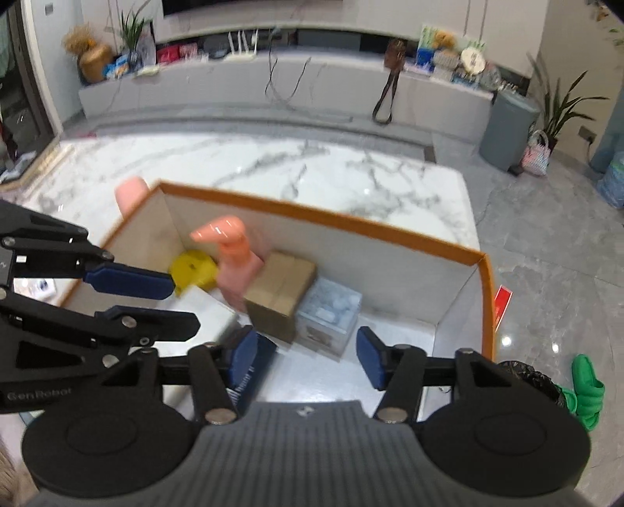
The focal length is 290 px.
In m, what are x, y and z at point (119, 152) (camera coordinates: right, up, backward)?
(-0.419, 0.247, -0.521)

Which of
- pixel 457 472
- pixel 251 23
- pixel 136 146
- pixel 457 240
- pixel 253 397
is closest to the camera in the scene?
pixel 457 472

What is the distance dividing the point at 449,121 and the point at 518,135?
409 mm

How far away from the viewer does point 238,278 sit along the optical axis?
253mm

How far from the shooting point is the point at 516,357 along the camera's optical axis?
64.2cm

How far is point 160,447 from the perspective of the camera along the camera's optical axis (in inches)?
1.67

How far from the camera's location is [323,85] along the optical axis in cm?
138.8

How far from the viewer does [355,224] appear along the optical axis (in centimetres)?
21.4

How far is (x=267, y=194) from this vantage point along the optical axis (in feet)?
1.337

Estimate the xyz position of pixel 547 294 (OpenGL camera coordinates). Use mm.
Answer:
(844, -111, -767)

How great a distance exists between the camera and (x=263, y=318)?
0.803 ft

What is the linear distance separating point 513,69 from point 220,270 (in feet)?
6.390

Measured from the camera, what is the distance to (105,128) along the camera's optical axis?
63.39 inches

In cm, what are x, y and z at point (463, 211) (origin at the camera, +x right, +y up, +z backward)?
(23.7, 7.8, -39.5)

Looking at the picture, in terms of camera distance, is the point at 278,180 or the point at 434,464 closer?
the point at 434,464

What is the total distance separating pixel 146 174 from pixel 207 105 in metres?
1.496

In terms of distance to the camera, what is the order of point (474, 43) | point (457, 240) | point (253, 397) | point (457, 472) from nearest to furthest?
point (457, 472)
point (253, 397)
point (457, 240)
point (474, 43)

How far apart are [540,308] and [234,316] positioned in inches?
38.34

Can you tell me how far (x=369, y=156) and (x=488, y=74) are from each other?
57.65 inches

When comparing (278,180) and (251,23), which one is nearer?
(278,180)

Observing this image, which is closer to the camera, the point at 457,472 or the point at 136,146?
the point at 457,472

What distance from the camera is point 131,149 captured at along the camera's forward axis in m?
0.521

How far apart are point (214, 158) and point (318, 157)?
18.2 cm
